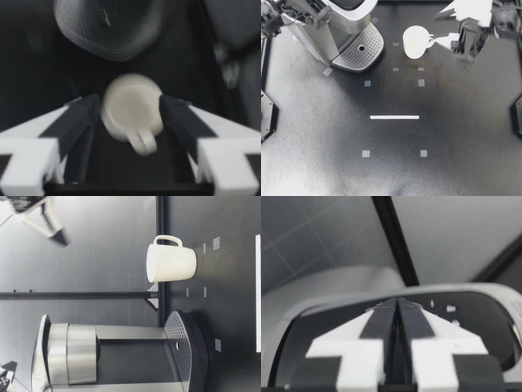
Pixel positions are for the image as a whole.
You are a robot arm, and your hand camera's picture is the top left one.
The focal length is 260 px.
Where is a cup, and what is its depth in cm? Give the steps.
Pixel: (130, 107)
Endpoints: (124, 141), (144, 76)
Size in the image = sqrt((144 - 124)^2 + (141 - 76)^2) = 68 px
Actual size ≈ 11.7 cm
Distance from the camera = focal length * actual size / size in the image = 260 * 11.7 / 68 = 44.7 cm
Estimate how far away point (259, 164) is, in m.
0.059
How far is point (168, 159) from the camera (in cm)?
41.6
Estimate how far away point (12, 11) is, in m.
0.417
